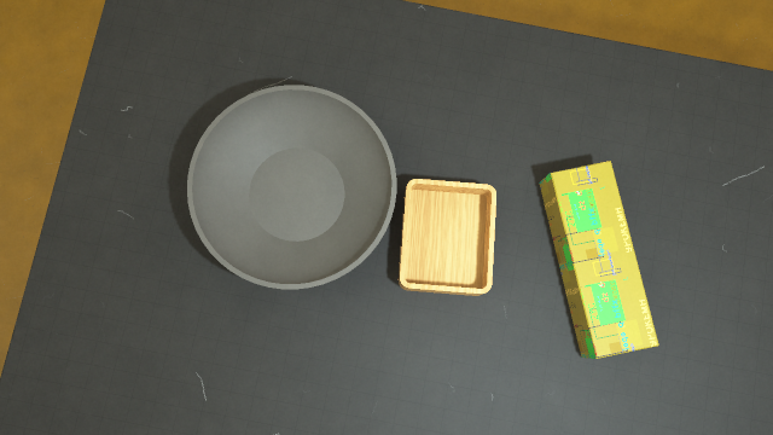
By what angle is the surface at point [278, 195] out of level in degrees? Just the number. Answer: 0
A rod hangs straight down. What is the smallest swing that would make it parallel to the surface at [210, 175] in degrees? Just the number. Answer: 44
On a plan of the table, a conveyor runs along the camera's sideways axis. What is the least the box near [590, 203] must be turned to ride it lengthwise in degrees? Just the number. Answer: 79
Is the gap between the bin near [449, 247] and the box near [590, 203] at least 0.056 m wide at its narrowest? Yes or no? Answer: No
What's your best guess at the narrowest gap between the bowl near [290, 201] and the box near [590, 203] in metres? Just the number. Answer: 0.108
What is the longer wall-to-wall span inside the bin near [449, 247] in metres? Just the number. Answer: 0.071
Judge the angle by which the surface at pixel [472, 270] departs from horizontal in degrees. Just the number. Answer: 0
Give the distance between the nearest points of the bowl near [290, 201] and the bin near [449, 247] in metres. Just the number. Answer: 0.011
